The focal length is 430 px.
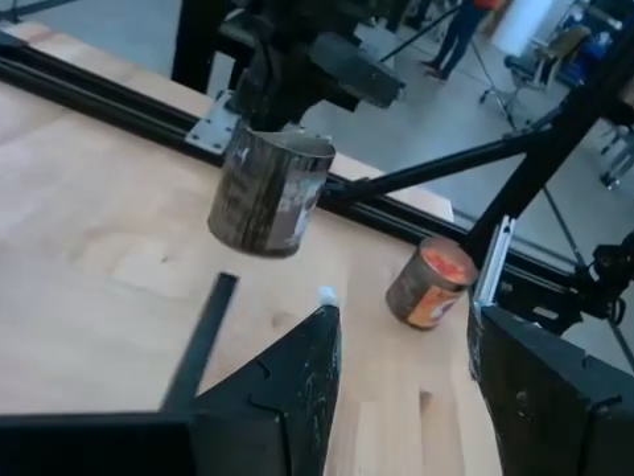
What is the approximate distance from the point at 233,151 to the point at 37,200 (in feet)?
0.854

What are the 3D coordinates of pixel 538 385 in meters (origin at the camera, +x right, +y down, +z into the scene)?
(0.037, 0.025, 0.068)

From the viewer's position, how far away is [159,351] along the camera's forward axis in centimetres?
38.3

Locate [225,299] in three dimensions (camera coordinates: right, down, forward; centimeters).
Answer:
(-4.5, 3.1, 21.9)

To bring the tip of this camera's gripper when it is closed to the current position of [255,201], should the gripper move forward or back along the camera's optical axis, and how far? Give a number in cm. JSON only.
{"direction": "forward", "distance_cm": 20.5}

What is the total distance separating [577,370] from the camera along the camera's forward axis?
0.209ft

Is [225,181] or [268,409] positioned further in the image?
[225,181]

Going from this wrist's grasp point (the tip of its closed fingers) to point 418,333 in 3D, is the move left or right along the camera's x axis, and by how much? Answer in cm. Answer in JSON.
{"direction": "right", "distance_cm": 10.1}

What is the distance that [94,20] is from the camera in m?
2.566

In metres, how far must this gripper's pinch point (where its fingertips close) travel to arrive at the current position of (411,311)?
0.407

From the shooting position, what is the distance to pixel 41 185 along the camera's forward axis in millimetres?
474

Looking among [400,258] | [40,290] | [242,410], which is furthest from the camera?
[400,258]

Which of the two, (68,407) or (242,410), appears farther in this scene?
(68,407)

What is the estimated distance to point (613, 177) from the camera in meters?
4.114

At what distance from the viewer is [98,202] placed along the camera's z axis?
48.3cm

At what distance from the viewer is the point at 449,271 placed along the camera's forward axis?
0.474m

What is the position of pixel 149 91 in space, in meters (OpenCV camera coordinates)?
(-0.250, -0.221, 0.675)

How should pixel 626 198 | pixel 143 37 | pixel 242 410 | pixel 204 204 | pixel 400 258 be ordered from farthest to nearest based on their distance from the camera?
pixel 626 198, pixel 143 37, pixel 400 258, pixel 204 204, pixel 242 410

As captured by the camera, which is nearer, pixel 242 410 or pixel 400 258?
pixel 242 410

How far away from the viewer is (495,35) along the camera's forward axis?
5014mm

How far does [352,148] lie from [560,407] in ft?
8.638

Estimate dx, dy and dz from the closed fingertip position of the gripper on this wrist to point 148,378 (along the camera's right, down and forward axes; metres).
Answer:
(-0.158, 0.095, 0.254)

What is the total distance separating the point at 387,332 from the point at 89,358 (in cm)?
29.5

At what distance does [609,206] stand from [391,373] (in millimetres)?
4135

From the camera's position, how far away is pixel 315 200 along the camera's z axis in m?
0.330

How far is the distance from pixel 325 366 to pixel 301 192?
9.33 inches

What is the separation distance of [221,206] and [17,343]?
188 mm
